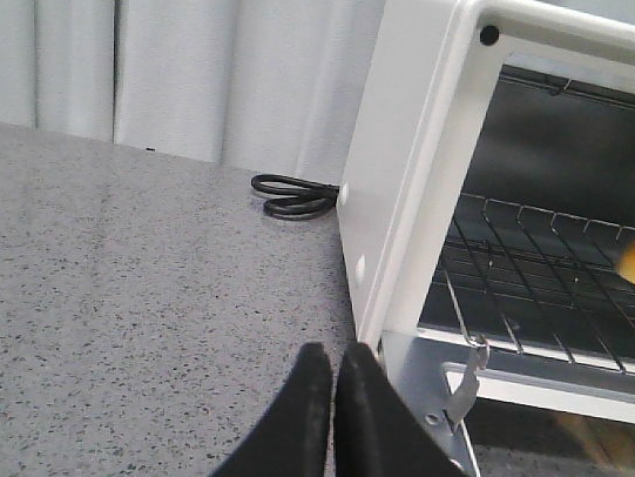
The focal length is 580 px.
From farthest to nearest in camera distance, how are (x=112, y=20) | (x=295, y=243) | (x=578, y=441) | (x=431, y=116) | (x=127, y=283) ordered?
(x=112, y=20) > (x=295, y=243) > (x=127, y=283) > (x=578, y=441) > (x=431, y=116)

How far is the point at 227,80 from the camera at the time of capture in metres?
0.581

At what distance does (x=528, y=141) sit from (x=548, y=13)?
26.4cm

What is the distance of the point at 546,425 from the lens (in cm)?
31.4

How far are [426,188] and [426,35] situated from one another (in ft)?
0.238

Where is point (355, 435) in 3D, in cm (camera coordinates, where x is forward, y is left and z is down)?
(8.1, -0.5, 2.7)

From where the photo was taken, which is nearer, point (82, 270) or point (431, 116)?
point (431, 116)

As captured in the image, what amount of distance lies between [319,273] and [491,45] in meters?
0.233

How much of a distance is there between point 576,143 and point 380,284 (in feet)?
0.933

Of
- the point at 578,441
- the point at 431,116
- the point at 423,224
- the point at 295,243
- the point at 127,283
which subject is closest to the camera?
the point at 431,116

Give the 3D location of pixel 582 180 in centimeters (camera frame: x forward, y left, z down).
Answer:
(48.6, -22.6, -4.9)

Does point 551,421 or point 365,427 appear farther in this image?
point 551,421

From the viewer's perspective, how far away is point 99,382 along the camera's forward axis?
0.285 m

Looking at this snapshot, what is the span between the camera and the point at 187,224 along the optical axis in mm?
457

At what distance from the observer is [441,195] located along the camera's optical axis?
259 mm

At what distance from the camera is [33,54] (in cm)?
55.8

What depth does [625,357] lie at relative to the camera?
31.4 centimetres

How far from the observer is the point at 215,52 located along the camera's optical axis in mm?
561

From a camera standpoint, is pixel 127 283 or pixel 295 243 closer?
pixel 127 283

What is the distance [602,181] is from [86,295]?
0.411m

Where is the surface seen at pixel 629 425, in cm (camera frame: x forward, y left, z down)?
(26.2, -14.1, 8.5)

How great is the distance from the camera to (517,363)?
11.38 inches

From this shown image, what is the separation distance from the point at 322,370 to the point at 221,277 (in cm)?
30.5
